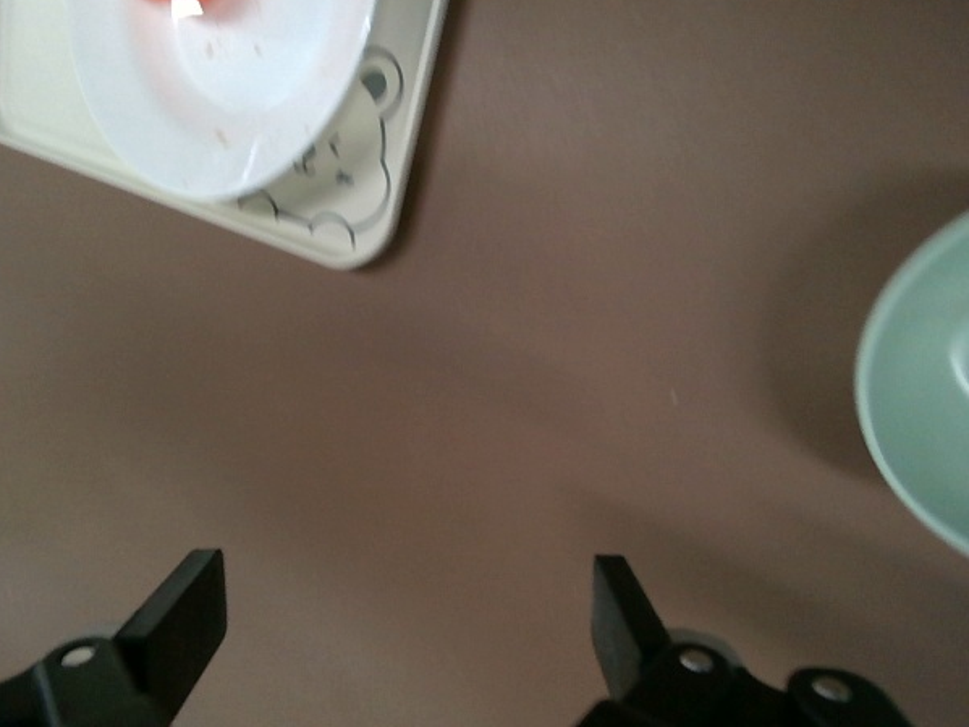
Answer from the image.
How far across, left or right, is the plate @ 209,94 from the jaws in centimeters? Left: 13.3 centimetres.
In the wrist-mounted camera's frame, is an up or a down shift needed to point at the plate @ 209,94? Up.
Is the plate @ 209,94 beyond where the jaws end up after a 13 centimetres advance along their pointing direction? Yep.
